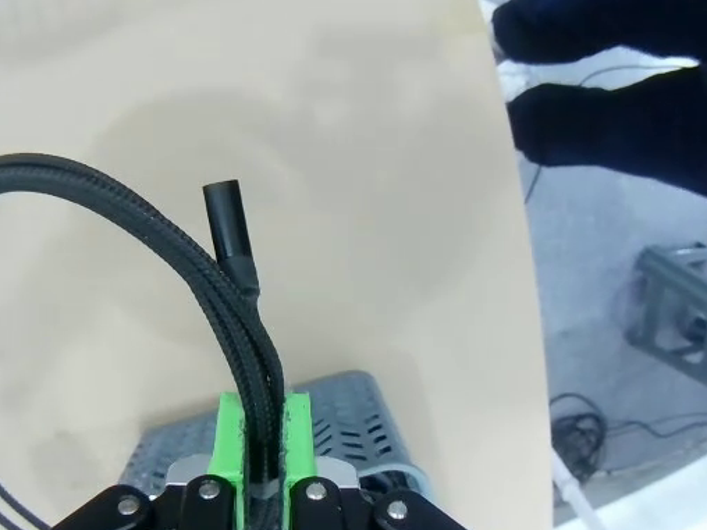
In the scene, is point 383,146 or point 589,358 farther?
point 589,358

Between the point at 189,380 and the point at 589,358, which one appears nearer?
the point at 189,380

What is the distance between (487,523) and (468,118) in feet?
1.225

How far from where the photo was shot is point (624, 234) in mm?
1305

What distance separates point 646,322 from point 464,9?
4.566ft

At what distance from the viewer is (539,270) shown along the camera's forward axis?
4.279 ft

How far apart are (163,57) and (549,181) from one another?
113.6 centimetres

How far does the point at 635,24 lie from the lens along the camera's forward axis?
1.739 feet

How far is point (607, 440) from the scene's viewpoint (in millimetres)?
1519

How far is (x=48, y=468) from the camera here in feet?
1.213

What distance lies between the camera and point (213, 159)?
319mm

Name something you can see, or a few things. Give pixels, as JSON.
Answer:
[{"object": "coiled black braided cable", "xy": [56, 180]}]

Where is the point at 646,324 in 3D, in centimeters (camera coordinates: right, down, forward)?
(90.2, 17.2, 137.6)

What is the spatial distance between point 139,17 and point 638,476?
6.617 feet

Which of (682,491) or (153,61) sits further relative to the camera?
(682,491)

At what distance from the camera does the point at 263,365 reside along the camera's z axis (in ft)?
0.449

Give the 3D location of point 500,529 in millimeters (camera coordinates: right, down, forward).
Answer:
(150, 263, 448)

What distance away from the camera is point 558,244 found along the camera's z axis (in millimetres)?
1291
